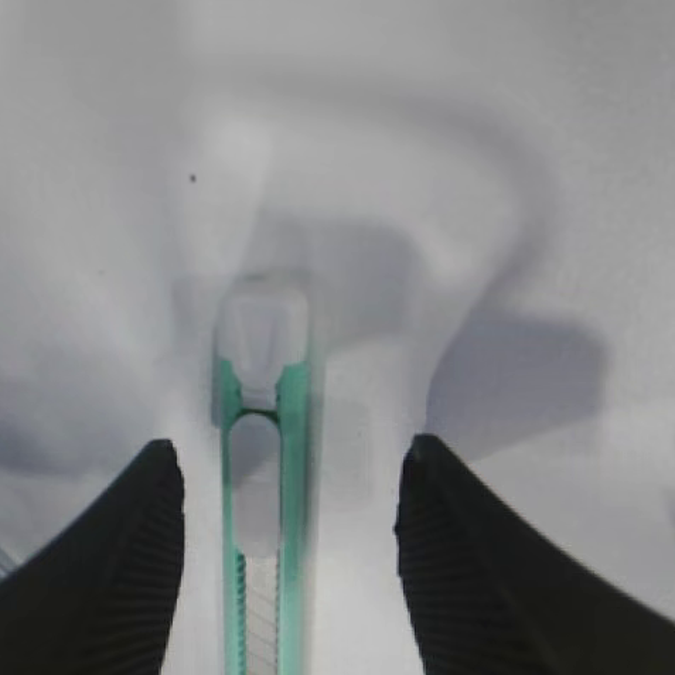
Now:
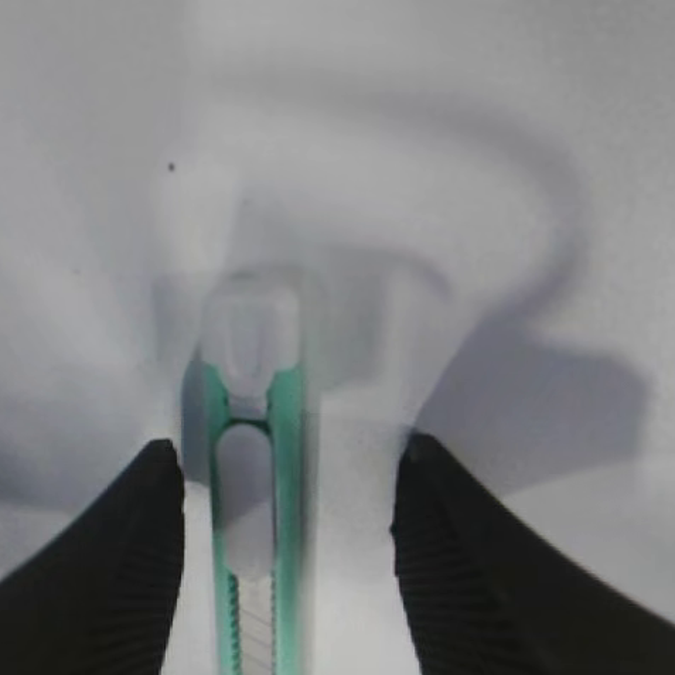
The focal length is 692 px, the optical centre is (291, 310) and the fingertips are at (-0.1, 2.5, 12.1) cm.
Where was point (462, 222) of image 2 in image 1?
[455, 219]
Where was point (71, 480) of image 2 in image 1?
[90, 460]
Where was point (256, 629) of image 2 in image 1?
[261, 607]
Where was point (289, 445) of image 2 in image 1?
[295, 434]
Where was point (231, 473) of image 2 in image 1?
[241, 458]
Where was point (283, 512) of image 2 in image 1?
[289, 497]
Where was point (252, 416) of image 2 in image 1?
[262, 407]
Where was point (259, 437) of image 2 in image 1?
[268, 426]
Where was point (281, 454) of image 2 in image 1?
[288, 442]
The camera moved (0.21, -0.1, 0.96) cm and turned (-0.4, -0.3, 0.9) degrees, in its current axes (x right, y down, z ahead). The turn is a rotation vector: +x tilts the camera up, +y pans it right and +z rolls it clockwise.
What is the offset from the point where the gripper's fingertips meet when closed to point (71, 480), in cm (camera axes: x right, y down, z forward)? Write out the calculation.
In image 1: (90, 460)
Lens distortion: small
Without the rotation = (90, 460) rotated by (0.4, 0.3, -0.9) degrees = (97, 458)
Shift in x = 97 - 71 = 26 px
Pixels from centre = 97 - 291 = -194 px
Depth = (focal length · move right - pixels from centre · move ahead) / shift = (692 · 0.21 - (-194) · 0.96) / 26 = (145.32 - (-186.24)) / 26 = 331.56 / 26 = 12.8 cm
Right of the camera = (x - centre x) · depth / focal length = (71 - 291) · 12.8 / 692 = -4.1 cm
Down from the camera = (y - centre y) · depth / focal length = (480 - 310) · 12.8 / 692 = 3.1 cm
From the fingertips = (right, down, depth) - fingertips = (-4.1, 3.1, 12.8) - (-0.1, 2.5, 12.1) = (-4.0, 0.6, 0.7) cm
Is that point where the fingertips would close? maybe
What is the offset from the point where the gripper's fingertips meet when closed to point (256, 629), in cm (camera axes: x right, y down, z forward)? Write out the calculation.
In image 1: (261, 607)
Lens distortion: small
Without the rotation = (261, 607) rotated by (0.4, 0.3, -0.9) degrees = (269, 602)
Shift in y = 602 - 629 = -27 px
Pixels from centre = 602 - 310 = 292 px
Depth = (focal length · move down - pixels from centre · move ahead) / shift = (692 · (-0.1) - 292 · 0.96) / (-27) = (-69.2 - 280.32) / (-27) = -349.52 / (-27) = 12.9 cm
Right of the camera = (x - centre x) · depth / focal length = (256 - 291) · 12.9 / 692 = -0.7 cm
Down from the camera = (y - centre y) · depth / focal length = (629 - 310) · 12.9 / 692 = 5.9 cm
From the fingertips = (right, down, depth) - fingertips = (-0.7, 5.9, 12.9) - (-0.1, 2.5, 12.1) = (-0.6, 3.4, 0.8) cm
Is that point where the fingertips would close? no
